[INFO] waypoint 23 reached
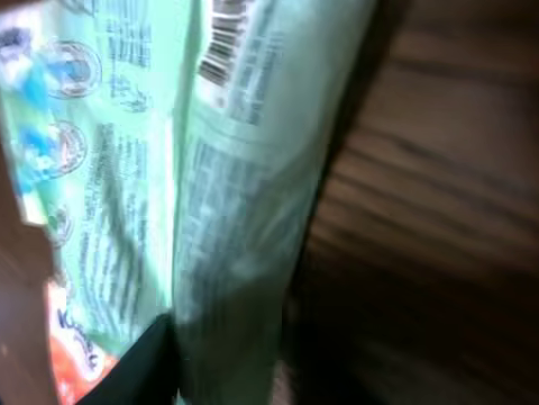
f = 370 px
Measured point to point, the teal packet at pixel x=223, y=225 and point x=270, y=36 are 3.9 centimeters apart.
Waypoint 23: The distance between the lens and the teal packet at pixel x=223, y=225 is 7.9 centimeters.
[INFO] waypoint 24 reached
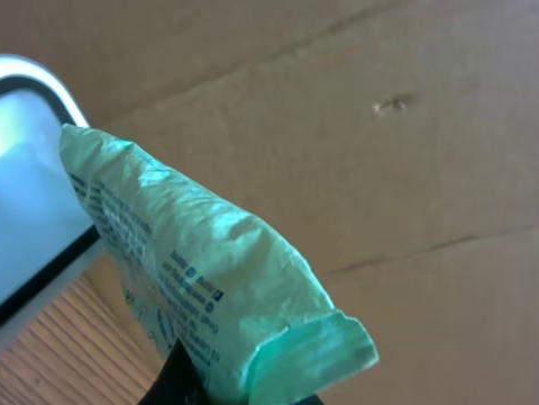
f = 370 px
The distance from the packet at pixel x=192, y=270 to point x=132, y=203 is 3.0 centimeters.
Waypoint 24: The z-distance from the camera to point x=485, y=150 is 21.1 centimeters.
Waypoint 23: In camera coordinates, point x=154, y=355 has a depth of 6.9 centimeters.
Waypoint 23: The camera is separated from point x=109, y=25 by 8.4 centimeters.
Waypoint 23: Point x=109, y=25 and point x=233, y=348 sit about 8.2 centimeters from each other.
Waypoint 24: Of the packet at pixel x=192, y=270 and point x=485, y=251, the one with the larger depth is point x=485, y=251.
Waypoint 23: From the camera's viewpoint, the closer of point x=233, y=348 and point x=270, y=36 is point x=270, y=36.
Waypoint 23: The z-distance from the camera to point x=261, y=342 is 8.9 centimeters.
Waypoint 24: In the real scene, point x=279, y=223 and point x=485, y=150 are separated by 12.5 centimeters, point to point.
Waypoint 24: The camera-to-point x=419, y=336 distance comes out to 28.8 centimeters.
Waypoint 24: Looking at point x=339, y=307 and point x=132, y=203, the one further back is point x=339, y=307.
